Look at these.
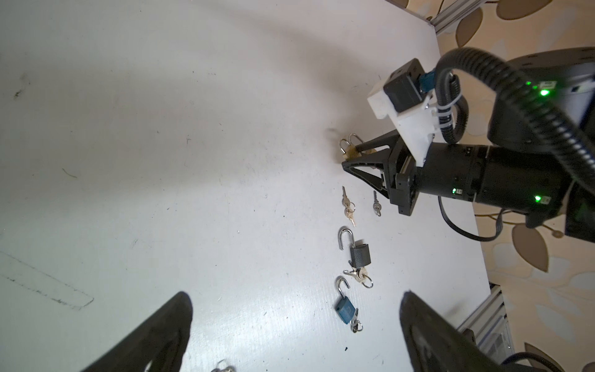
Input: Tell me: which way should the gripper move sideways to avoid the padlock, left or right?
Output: left
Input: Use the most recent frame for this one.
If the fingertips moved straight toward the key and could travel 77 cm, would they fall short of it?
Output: no
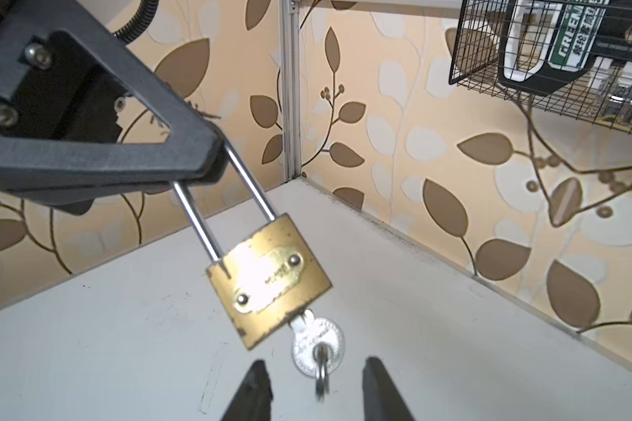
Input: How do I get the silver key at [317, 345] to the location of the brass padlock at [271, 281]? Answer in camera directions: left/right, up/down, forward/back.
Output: 1.4 cm to the left, then 1.8 cm up, then 0.1 cm back
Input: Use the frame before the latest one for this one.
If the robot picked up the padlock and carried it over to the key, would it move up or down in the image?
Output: up
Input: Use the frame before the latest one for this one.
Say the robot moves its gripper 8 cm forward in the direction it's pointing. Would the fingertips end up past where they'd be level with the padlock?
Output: no
